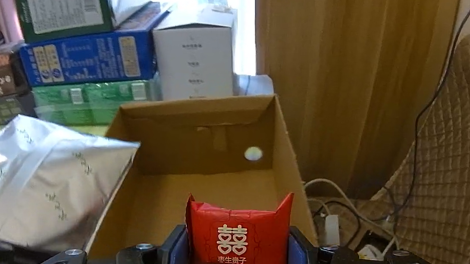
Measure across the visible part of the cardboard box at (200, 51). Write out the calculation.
True size: about 12.8 cm
Opposite edges: (156, 54), (233, 50)
Apparent size = sqrt((233 - 156)^2 + (54 - 50)^2) = 77 px
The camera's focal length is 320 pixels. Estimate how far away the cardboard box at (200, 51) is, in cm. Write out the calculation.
Depth = focal length * true size / apparent size = 320 * 12.8 / 77 = 53.2 cm
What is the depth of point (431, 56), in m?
0.673
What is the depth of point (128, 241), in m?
0.390
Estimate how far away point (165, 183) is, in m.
0.469
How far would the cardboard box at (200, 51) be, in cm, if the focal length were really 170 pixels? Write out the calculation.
Depth = focal length * true size / apparent size = 170 * 12.8 / 77 = 28.3 cm
